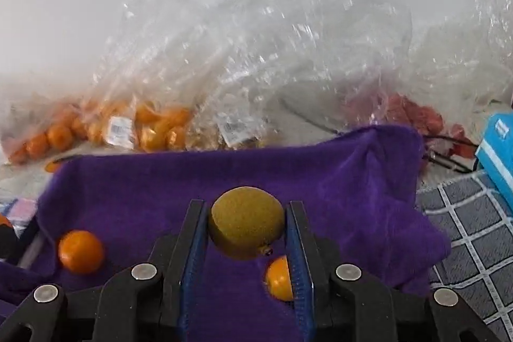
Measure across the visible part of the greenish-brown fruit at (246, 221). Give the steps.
Actual size ≈ 2.7 cm
Endpoints: (246, 186), (246, 260)
Size in pixels = 260 − 186 = 74 px
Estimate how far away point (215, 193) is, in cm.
31.8
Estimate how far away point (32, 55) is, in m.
0.474
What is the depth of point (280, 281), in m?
0.201
